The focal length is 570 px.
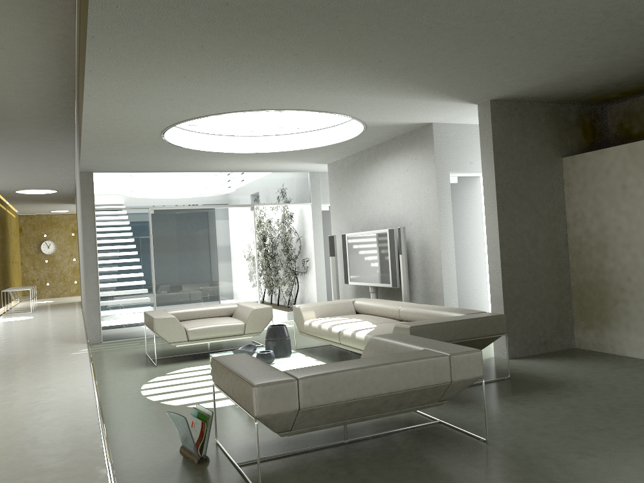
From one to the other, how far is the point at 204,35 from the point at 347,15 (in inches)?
37.5

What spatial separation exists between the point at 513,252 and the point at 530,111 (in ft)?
5.08

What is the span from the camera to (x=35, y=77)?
6225mm

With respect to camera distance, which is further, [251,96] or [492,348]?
[492,348]

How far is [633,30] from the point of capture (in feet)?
13.6

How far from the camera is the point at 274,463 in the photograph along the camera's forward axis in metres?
3.41

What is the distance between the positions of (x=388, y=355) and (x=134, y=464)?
5.57 ft

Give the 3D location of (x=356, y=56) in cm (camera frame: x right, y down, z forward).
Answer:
(27, -141, 435)

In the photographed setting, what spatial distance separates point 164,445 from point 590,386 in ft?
11.0

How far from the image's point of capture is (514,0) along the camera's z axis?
351 cm

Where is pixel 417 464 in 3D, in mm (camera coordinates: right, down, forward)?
(544, 1266, 3260)

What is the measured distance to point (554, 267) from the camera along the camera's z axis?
6231 mm

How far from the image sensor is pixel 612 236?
5.79 m

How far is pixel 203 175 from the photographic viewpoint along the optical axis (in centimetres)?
980

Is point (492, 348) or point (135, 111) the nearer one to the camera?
point (135, 111)

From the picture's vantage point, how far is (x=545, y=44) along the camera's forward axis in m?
4.36

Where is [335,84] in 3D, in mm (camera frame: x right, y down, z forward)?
(120, -1388, 5070)

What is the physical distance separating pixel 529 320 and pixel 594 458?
2.98 meters

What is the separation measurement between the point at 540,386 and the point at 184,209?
6582mm

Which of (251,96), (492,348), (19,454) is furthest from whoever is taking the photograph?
(492,348)

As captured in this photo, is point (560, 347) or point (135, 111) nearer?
point (135, 111)

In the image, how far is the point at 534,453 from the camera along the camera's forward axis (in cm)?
331

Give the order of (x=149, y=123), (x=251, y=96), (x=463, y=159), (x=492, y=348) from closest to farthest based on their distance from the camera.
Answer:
(x=251, y=96) < (x=149, y=123) < (x=492, y=348) < (x=463, y=159)
